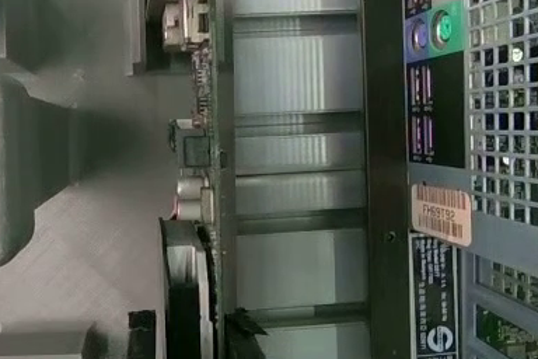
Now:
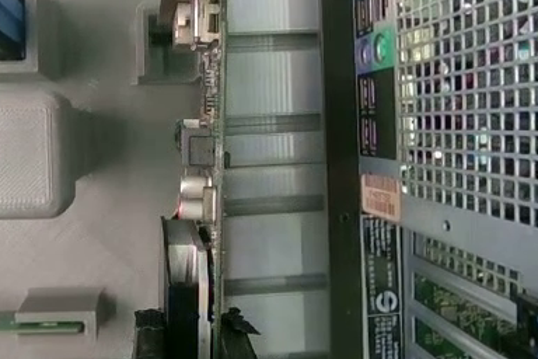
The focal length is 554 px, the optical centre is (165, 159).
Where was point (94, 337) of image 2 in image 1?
out of view
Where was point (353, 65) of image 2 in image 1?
[401, 51]
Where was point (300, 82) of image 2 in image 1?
[332, 72]
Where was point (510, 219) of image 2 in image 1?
out of view
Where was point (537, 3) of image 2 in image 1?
out of view
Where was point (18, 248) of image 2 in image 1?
out of view
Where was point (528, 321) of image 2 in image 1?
out of view
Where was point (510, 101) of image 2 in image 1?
out of view
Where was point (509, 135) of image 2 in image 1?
out of view
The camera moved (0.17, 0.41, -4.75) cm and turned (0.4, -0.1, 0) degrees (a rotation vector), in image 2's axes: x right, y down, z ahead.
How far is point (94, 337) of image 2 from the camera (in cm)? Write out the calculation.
Same point in image 1: out of view, so can't triangulate
Estimated depth: about 24.4 cm
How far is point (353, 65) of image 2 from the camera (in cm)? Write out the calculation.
Same point in image 1: (401, 51)
Lens distortion: small
With the camera's turn undone = (401, 51) rotated by (-0.4, 0.1, 0) degrees = (402, 55)
Parallax in x = 402 - 353 = 49 px
Pixels from centre = 402 - 165 = 237 px
Depth = (focal length * move right - pixels from centre * move ahead) / parallax = (554 * 0.17 - 237 * (-4.75)) / 49 = (94.18 - (-1125.75)) / 49 = 1219.93 / 49 = 24.9 cm
